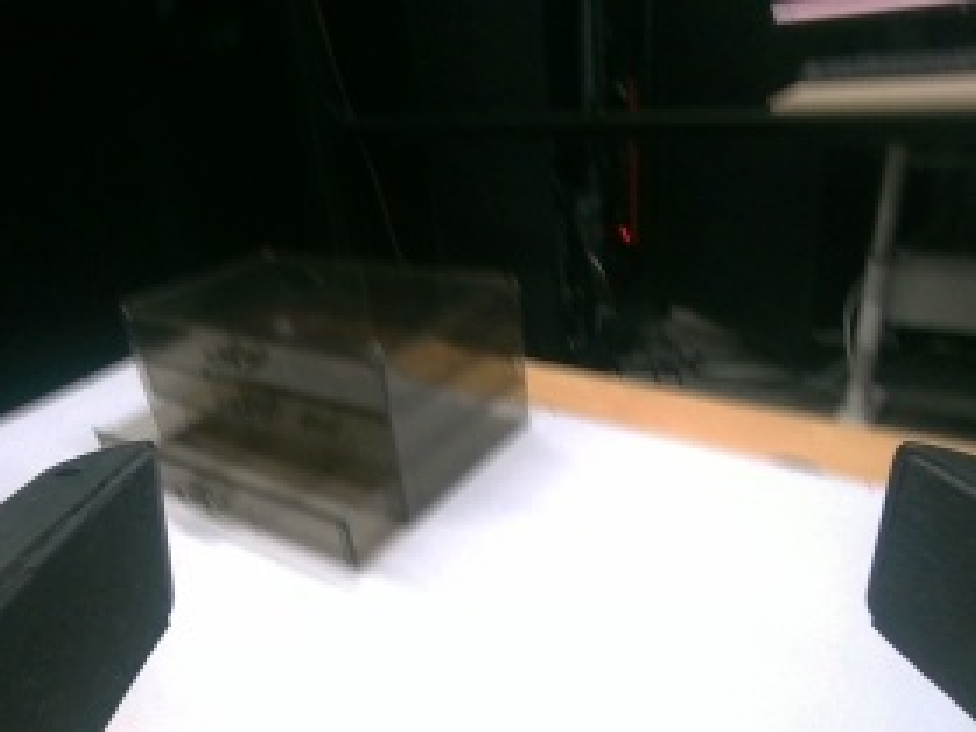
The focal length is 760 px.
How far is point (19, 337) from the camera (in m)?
1.033
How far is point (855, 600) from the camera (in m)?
0.344
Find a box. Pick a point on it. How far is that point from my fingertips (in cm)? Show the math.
Where the fingertips would meet: at (493, 464), depth ≈ 11.2 cm
Box: at (330, 394), depth ≈ 41.9 cm
Ahead = object depth - fingertip depth = 41.9 - 11.2 = 30.7 cm
Right of the fingertips ≈ -6.5 cm
Down from the fingertips ≈ -2.1 cm
Straight-line distance = √(ahead² + right² + down²) = √(30.7² + (-6.5)² + (-2.1)²) = 31.5 cm
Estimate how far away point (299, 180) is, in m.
1.433
